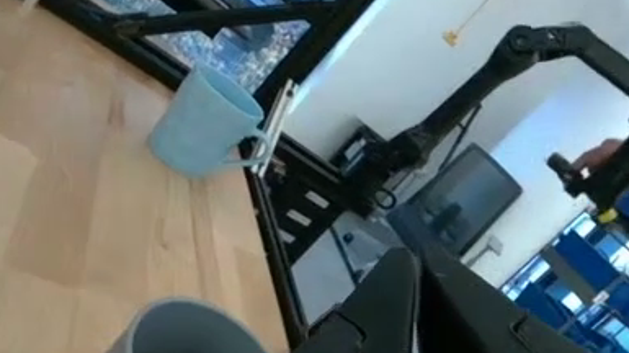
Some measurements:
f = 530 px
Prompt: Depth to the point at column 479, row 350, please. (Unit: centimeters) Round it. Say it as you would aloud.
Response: six centimetres

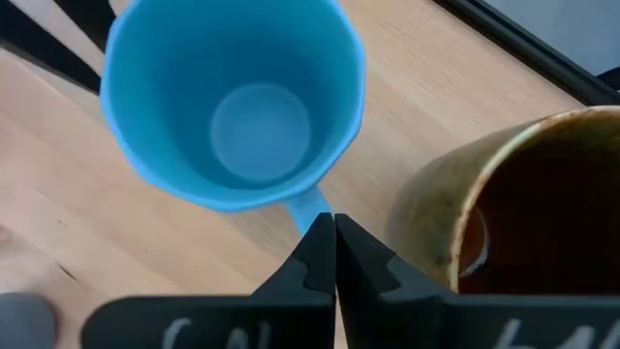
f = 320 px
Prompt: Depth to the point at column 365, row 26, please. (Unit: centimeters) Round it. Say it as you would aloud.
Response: thirty-six centimetres

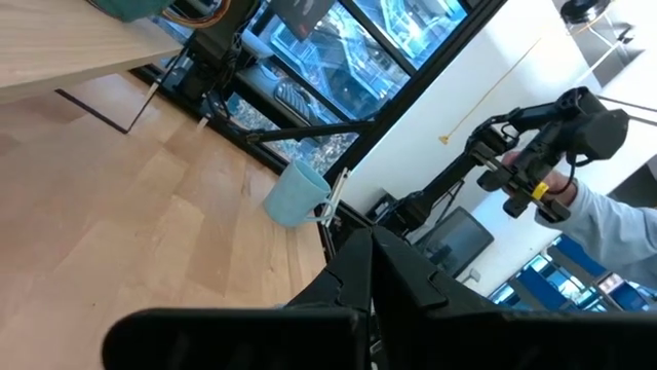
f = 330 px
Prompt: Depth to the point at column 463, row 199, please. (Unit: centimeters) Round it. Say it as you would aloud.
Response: two hundred ninety-two centimetres

